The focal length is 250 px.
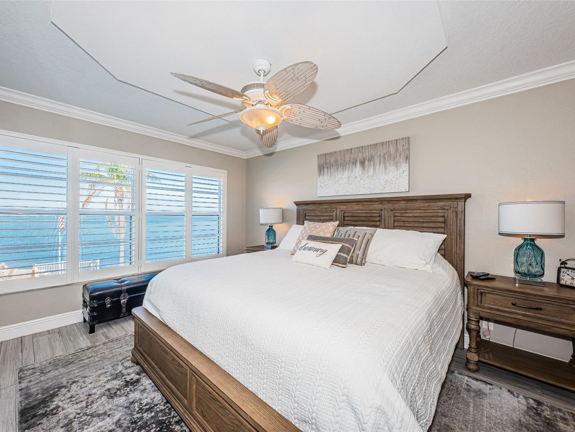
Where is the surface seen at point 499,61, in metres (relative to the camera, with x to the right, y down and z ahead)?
(1.70, -1.24, 1.99)

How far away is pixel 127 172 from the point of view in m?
3.38

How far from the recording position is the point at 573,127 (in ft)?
6.63

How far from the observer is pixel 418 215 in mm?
2732

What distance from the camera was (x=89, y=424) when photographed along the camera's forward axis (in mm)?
1550

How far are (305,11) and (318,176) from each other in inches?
92.1

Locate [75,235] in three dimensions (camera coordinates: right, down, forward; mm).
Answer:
(-2513, 230, 2955)

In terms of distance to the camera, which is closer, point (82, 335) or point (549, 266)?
point (549, 266)

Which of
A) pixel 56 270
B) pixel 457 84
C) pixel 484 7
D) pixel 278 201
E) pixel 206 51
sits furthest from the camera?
pixel 278 201

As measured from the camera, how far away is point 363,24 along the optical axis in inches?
62.7

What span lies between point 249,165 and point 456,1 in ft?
12.5

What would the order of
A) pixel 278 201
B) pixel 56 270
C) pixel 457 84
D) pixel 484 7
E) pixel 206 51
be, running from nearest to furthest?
pixel 484 7
pixel 206 51
pixel 457 84
pixel 56 270
pixel 278 201

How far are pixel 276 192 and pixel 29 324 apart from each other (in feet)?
11.3

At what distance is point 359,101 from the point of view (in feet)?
8.79

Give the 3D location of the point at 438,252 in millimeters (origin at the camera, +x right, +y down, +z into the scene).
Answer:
(1584, 381, 2606)

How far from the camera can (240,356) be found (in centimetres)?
126

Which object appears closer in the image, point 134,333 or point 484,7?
point 484,7

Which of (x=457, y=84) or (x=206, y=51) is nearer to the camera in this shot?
(x=206, y=51)

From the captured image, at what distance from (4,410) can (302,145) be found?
3948 mm

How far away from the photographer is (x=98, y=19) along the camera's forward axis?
158cm

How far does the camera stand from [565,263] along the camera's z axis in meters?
1.99

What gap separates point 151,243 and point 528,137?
450cm

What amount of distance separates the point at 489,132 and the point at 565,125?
50 cm
